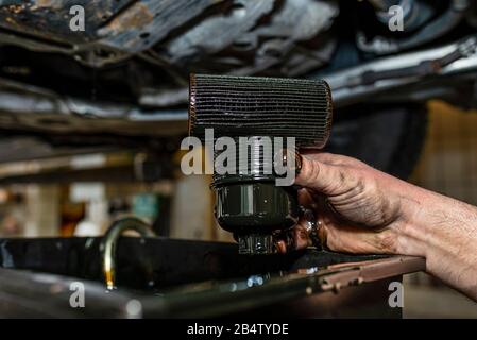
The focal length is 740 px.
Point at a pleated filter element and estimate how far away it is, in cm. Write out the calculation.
Position in the image: (260, 107)
Edge pixels: (189, 102), (331, 114)
Apparent span = sqrt((331 - 189)^2 + (114 - 102)^2) = 143 px
Physical span: about 11.3 cm
Depth = focal length * physical span / apparent span = 740 * 11.3 / 143 = 58.5 cm
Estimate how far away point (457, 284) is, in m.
0.701
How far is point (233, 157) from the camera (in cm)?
59.2
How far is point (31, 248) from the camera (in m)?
0.856
